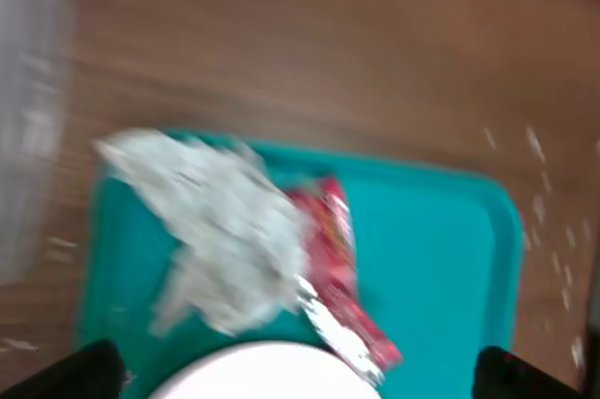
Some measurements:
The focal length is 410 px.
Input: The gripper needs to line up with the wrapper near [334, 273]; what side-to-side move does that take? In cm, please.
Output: 2.5 cm to the right.
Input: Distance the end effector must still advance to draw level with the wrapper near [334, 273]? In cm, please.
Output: 16.3 cm.
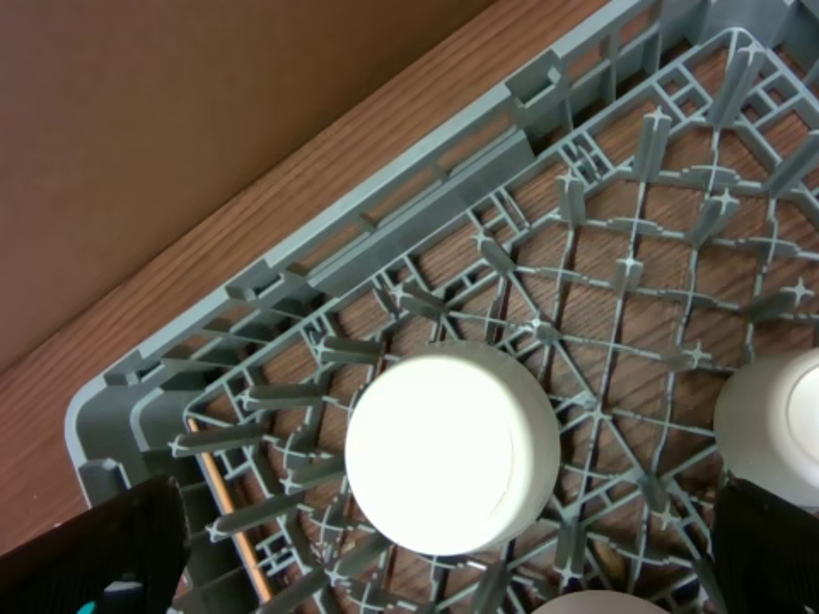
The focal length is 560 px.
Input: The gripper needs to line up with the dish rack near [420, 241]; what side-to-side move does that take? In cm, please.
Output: 2.0 cm to the left.
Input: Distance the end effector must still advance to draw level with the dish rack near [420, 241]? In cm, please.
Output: 29.0 cm.
